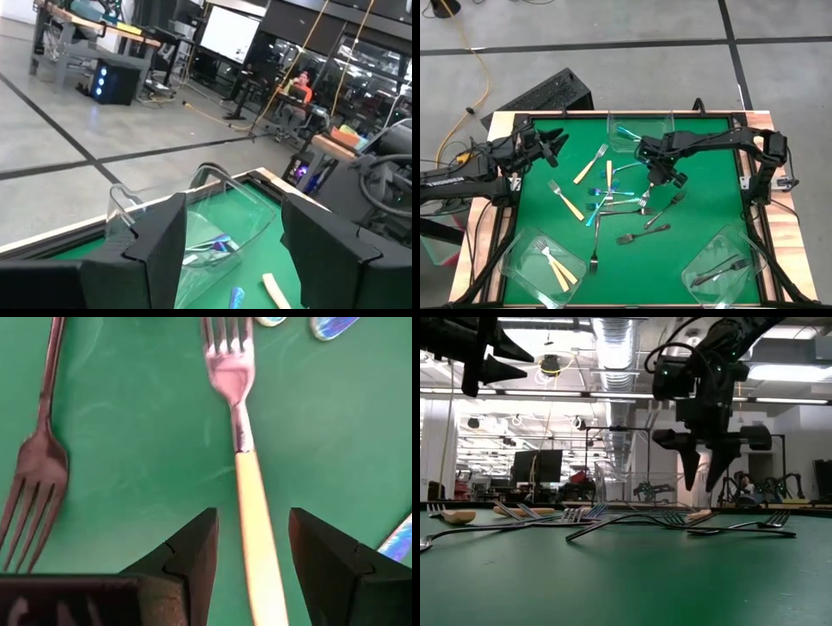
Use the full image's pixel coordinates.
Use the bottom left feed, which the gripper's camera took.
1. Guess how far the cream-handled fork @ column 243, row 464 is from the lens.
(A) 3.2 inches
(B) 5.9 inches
B
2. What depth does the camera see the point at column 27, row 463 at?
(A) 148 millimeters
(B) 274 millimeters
A
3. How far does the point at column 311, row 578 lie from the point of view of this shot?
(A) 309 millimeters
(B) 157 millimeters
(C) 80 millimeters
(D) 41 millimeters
C
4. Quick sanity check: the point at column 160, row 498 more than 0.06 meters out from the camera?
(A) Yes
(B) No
A
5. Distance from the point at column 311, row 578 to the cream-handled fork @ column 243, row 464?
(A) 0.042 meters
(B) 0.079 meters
B
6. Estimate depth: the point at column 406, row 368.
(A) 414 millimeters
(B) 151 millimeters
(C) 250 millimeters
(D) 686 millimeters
B
